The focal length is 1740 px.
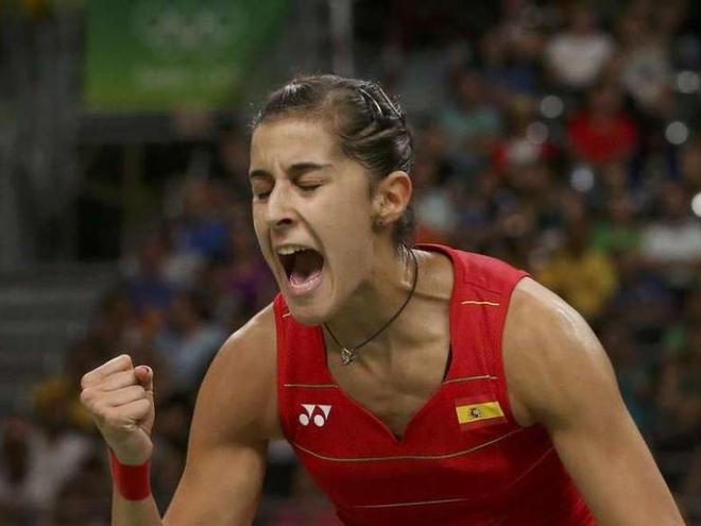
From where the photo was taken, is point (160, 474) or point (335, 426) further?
point (160, 474)

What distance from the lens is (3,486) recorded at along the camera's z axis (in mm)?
10121

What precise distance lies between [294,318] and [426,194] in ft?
22.8

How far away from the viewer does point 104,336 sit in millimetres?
10810

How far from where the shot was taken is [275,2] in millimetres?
11351

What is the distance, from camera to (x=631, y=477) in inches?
147

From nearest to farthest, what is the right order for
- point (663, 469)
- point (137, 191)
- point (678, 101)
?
1. point (663, 469)
2. point (678, 101)
3. point (137, 191)

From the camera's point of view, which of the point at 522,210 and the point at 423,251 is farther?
the point at 522,210

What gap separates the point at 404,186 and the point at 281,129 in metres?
0.32

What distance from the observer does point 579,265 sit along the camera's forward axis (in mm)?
10034

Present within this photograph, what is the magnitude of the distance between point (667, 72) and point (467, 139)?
4.88 feet

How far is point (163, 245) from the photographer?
1174 cm

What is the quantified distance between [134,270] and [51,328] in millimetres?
1258

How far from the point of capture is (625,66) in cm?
1156

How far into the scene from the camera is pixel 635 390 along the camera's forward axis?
9581mm

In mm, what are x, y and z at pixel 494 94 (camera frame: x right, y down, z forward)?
(968, -1136, 11728)

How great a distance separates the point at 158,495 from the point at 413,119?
397cm

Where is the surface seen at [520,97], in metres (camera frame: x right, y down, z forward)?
(1.14, -1.11, 11.67)

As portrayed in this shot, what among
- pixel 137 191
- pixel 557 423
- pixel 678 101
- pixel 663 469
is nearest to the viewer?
pixel 557 423

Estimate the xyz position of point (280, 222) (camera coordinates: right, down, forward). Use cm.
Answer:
(-15, -8, 366)

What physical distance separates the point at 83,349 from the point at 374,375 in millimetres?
7067

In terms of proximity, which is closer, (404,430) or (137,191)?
(404,430)

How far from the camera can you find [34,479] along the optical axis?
10.1 metres
